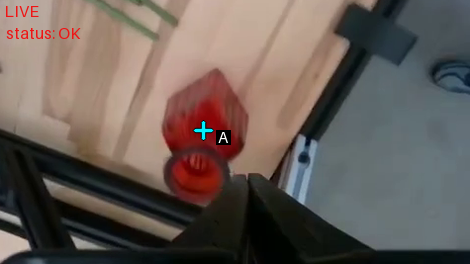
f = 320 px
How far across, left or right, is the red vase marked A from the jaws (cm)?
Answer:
left by 2
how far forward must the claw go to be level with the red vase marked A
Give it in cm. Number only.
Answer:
9
